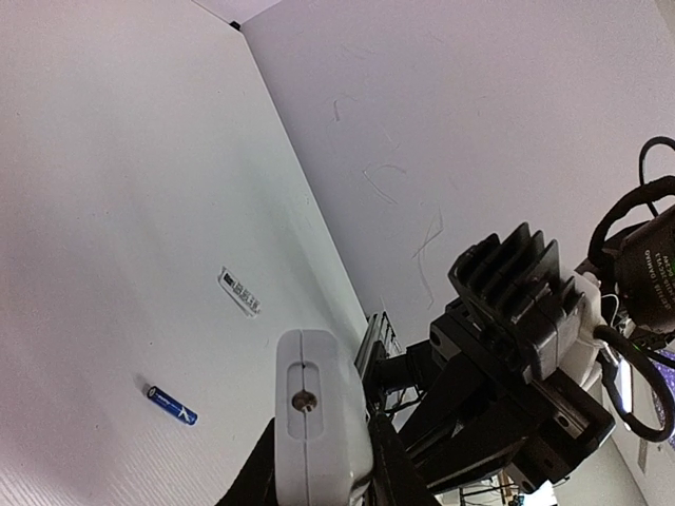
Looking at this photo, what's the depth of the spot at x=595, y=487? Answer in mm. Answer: 3060mm.
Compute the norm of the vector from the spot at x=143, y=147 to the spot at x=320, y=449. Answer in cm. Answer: 32.3cm.
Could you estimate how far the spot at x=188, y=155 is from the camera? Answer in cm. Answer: 36.5cm.
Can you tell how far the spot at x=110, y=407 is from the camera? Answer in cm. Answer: 18.1cm.
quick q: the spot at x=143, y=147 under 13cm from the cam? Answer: Nope.
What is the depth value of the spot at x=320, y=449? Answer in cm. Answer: 6.3cm.
